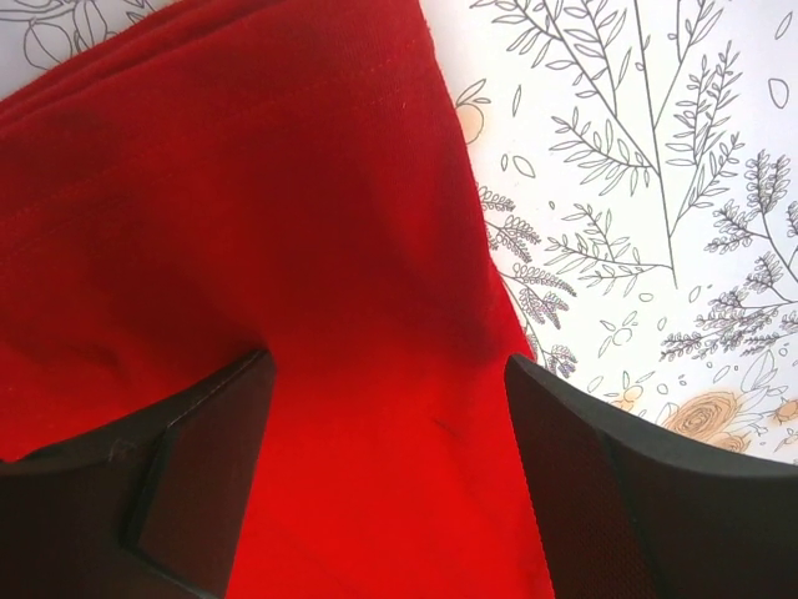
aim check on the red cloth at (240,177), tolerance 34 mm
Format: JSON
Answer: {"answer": false}
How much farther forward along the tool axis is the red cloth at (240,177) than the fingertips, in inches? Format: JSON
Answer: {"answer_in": 0.6}
